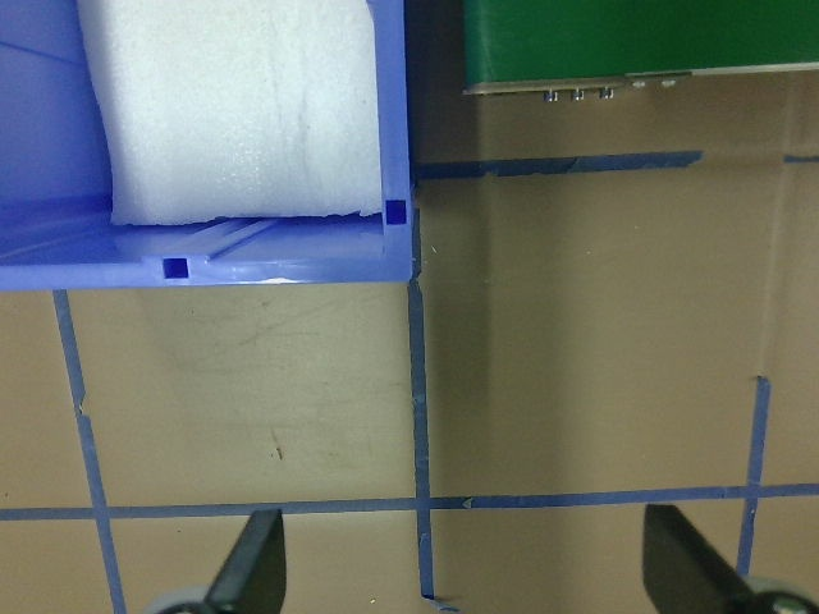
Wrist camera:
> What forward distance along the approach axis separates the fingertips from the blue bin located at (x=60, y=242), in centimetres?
approx. 15.6 cm
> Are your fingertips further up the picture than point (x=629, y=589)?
yes
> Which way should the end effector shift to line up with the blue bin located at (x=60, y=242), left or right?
left
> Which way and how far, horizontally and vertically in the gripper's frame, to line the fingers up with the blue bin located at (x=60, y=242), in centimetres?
left 19.7 cm, up 7.5 cm
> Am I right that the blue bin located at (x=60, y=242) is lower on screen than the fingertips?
no
